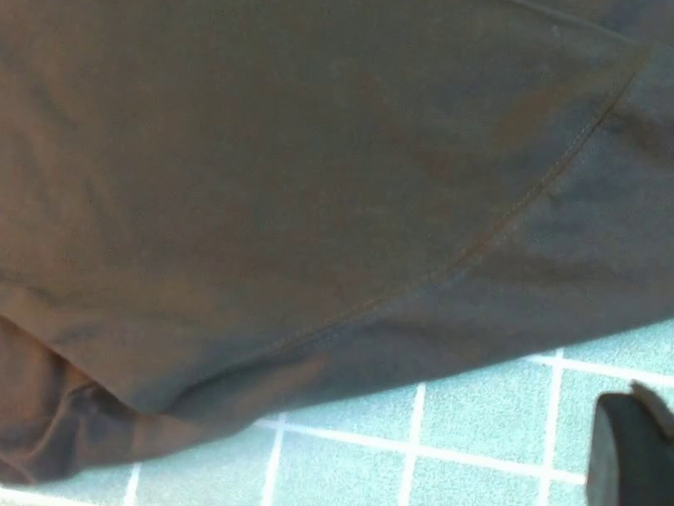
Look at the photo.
[request] Please report the distance between the lens and the surface at (347, 31). [mm] Return JSON.
[reply] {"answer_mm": 307}
[request] What's the z-distance of the shirt at (282, 145) from the camera, in mm? Return JSON.
[reply] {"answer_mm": 299}
[request] Work out how far the surface at (238, 210) is from the camera's viewpoint. [mm] Return JSON.
[reply] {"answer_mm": 295}
